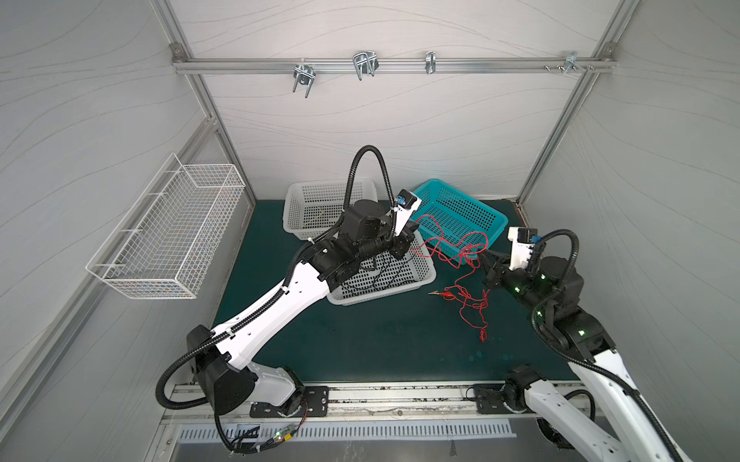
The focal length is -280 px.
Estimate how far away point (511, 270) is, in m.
0.594
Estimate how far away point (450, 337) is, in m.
0.865
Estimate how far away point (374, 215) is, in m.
0.502
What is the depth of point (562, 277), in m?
0.458
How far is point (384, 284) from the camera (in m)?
0.981
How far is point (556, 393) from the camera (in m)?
0.615
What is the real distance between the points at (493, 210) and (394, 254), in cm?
62.5
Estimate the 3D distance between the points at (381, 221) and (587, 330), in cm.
39.3
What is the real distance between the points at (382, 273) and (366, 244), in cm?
47.2
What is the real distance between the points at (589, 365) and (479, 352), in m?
0.433
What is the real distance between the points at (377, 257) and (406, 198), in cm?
13.3
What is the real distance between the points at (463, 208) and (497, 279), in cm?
59.0
